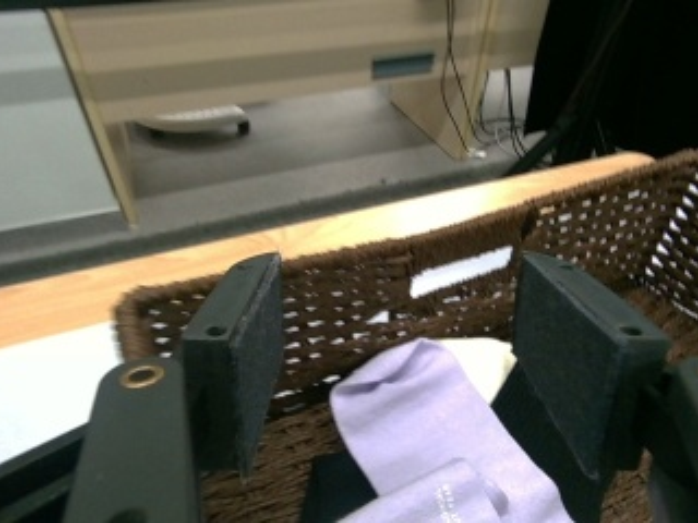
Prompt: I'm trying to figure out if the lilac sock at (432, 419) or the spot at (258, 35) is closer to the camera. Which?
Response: The lilac sock at (432, 419), by the look of it.

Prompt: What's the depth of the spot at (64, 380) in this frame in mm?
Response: Close to 316 millimetres.

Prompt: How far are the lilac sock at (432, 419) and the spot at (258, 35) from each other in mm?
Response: approx 1253 millimetres

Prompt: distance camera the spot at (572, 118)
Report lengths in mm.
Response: Estimated at 1304 millimetres.

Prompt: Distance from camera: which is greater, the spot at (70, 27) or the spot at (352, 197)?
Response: That's the spot at (352, 197).

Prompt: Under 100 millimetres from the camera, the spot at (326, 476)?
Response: no

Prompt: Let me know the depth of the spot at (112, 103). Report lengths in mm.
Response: 1235 millimetres from the camera.

